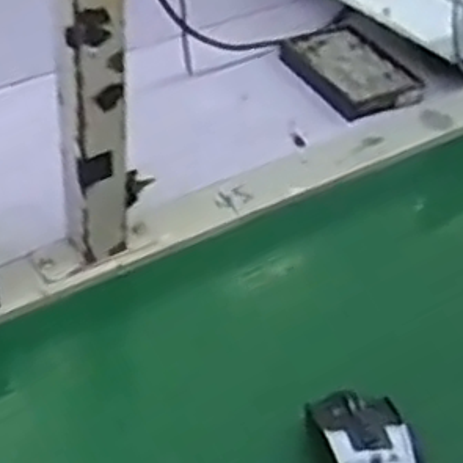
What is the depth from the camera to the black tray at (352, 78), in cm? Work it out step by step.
Edges: (279, 48), (423, 90)
Real size across the line of sight: about 15.5 cm
Size in the image = sqrt((423 - 279)^2 + (90 - 48)^2) = 150 px
Focal length: about 940 px
Distance = focal length * real size / size in the image = 940 * 15.5 / 150 = 97.1 cm
